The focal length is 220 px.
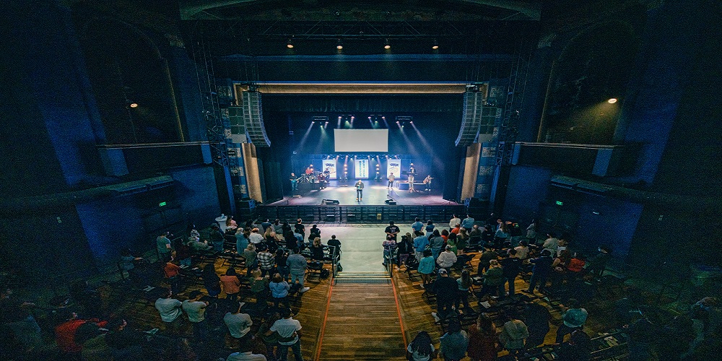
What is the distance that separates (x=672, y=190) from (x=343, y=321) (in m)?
11.1

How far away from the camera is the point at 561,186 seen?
936cm

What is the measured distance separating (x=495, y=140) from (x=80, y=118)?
701 inches

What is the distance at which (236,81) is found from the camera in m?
11.9

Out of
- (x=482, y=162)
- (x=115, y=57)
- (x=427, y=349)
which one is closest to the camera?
(x=427, y=349)

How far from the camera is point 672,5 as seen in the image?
6.87m

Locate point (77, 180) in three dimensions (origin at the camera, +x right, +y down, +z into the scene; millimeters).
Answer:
(-9783, -12, 7660)

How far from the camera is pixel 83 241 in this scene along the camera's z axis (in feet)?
25.4

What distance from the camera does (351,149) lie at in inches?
719

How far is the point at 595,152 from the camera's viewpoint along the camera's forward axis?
848 cm

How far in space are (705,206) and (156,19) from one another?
20.9m

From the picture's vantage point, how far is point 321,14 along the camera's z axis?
9.69 m

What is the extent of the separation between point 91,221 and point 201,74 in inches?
306

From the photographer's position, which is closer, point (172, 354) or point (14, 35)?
point (172, 354)

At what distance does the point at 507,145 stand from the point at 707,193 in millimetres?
6125

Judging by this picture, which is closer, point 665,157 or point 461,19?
point 665,157

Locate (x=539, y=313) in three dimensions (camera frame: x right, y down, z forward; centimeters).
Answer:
(358, 267, 444)

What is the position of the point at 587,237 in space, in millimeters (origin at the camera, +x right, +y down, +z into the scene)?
(9189, 2330, 9008)

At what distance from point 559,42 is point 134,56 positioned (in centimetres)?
1898

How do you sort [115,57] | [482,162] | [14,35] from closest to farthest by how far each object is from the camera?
1. [14,35]
2. [115,57]
3. [482,162]

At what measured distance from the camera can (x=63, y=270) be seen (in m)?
7.55

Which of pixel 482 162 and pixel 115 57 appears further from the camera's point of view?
pixel 482 162

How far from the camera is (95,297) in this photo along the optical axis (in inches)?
210
